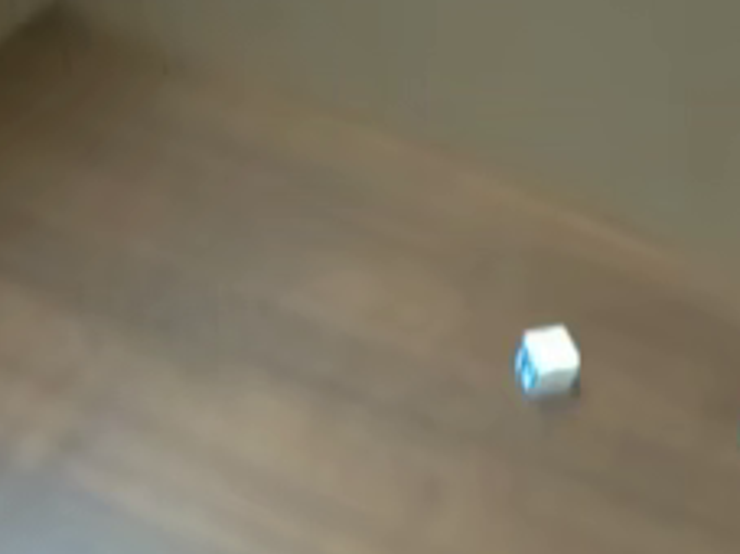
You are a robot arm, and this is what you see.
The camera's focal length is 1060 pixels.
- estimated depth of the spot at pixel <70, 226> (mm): 727
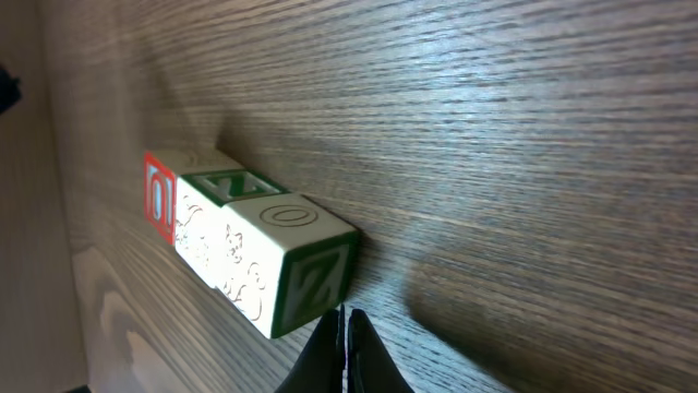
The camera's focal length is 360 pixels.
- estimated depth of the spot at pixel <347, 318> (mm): 116
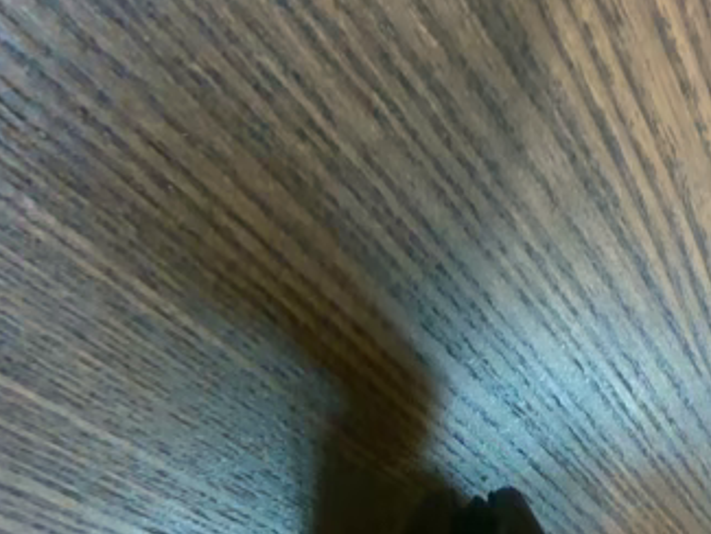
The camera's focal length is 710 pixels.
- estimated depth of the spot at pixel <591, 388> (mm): 103
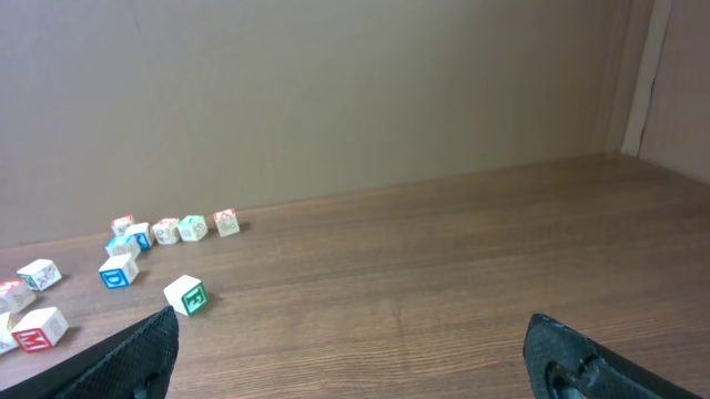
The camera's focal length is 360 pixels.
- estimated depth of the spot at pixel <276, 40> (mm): 522
